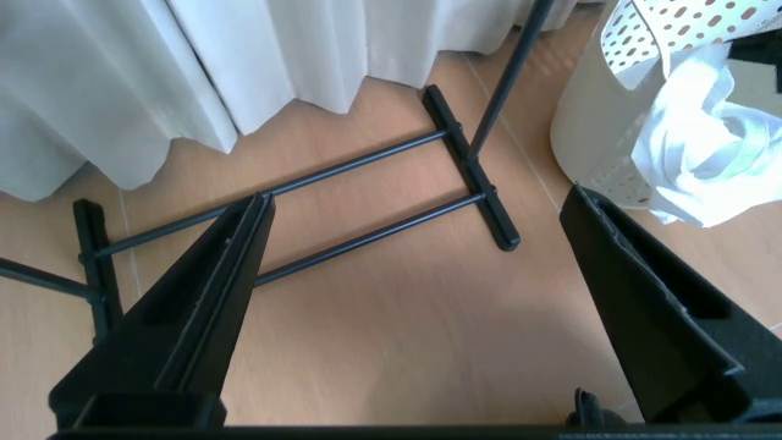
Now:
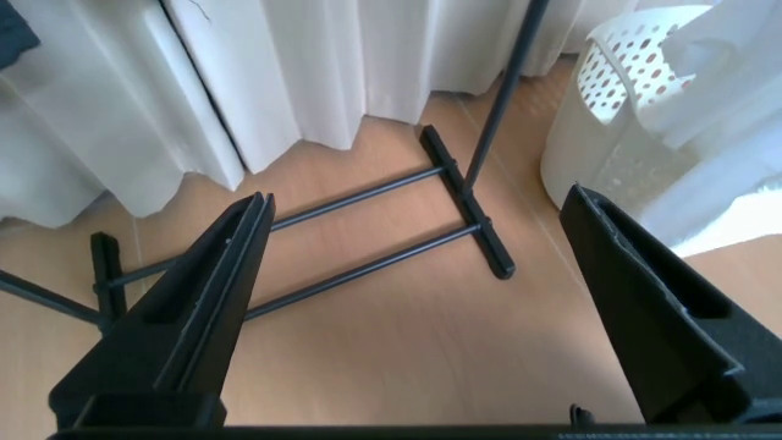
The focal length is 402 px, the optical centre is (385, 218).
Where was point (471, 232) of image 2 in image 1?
[474, 202]
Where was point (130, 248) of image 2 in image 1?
[116, 216]
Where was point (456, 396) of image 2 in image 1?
[456, 370]
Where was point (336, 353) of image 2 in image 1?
[334, 326]
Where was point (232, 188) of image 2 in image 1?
[226, 151]
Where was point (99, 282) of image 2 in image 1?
[85, 253]
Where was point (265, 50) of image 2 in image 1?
out of view
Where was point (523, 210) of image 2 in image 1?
[530, 178]
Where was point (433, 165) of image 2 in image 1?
[436, 129]
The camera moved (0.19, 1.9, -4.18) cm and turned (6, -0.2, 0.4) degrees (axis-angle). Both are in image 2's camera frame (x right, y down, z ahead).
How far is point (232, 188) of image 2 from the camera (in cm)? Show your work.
In image 1: (226, 151)
Lens distortion: small
Corrected for the turn = (226, 151) rotated by (-6, 0.2, -0.4) degrees = (229, 195)
Parallax in y = 195 - 188 = 7 px, too small to triangulate
Depth ≈ 84.9 cm
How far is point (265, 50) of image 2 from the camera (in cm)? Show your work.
In image 1: out of view, so can't triangulate
Depth ≈ 68.6 cm
